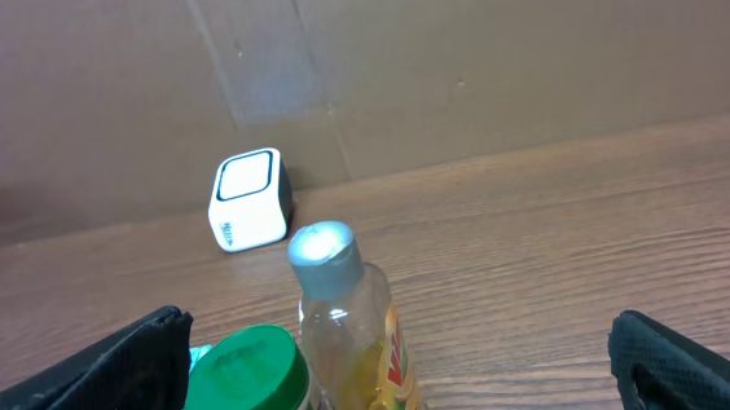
Question: Between the green-lidded jar and the image centre, which has the smaller pixel x-coordinate, the centre or the object?
Answer: The object.

Question: Which side should I shove the green-lidded jar from, right or left, so it slides out of the frame across the more distant side edge?
Answer: Left.

